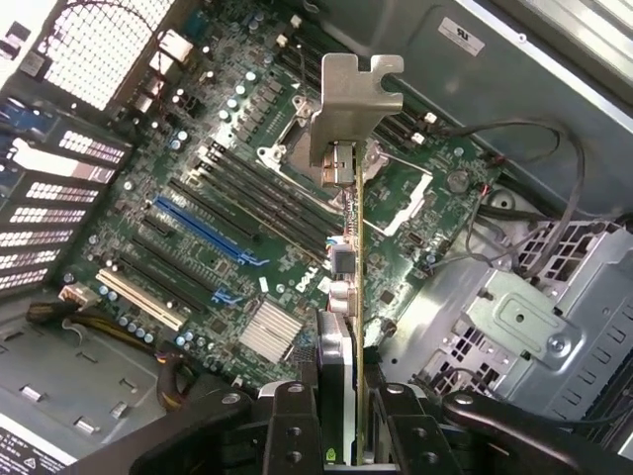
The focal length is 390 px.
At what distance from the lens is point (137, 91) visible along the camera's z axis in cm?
32.9

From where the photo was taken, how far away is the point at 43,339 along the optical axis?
0.286 m

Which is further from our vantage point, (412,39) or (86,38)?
(412,39)

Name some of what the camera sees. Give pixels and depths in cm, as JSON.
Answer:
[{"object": "motherboard", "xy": [247, 197], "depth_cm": 34.8}, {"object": "gpu", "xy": [353, 288], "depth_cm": 15.2}, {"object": "drive cage", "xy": [534, 318], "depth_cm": 28.5}]

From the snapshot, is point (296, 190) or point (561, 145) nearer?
point (561, 145)

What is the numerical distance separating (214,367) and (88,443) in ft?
0.423

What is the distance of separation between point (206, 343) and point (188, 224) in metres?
0.111

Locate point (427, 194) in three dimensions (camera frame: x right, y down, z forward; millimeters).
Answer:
(103, -44, 357)

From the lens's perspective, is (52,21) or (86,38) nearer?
(52,21)

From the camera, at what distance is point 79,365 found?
28.6 centimetres

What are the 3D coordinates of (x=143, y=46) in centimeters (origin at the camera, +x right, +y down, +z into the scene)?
(-13.5, -15.5, 30.4)

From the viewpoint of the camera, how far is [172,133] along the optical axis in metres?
0.347

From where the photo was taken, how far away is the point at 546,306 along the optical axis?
0.285m

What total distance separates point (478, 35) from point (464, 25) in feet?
0.034

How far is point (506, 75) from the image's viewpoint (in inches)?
9.79

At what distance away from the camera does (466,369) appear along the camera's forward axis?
31.2 cm

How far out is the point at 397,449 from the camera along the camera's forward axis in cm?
7.9

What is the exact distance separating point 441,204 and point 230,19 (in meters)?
0.252
